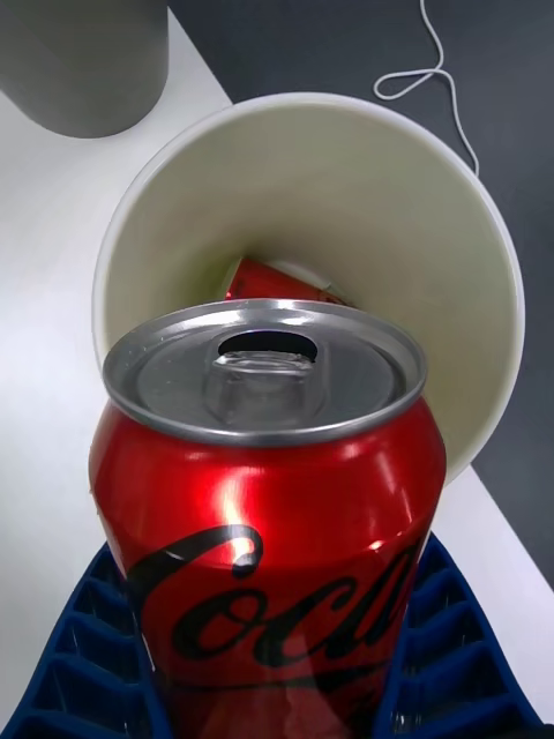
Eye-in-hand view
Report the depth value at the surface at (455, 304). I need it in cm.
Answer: 27.0
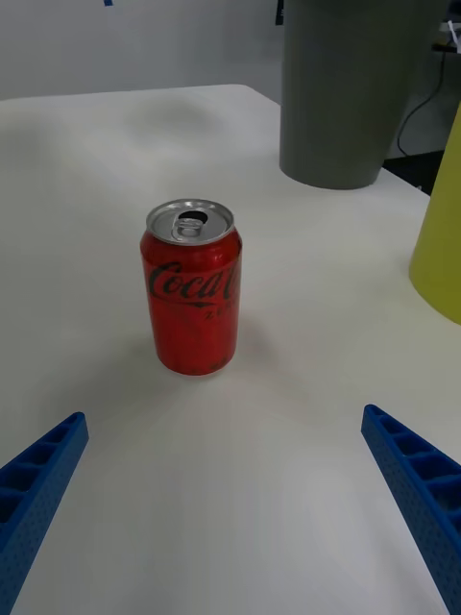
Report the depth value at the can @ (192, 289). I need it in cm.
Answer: 22.9
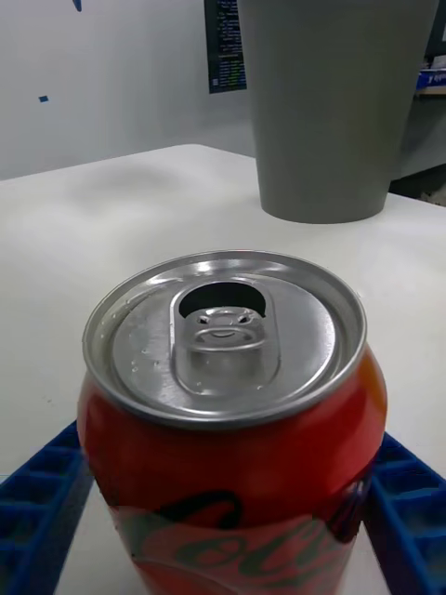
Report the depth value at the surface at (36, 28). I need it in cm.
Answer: 126.0
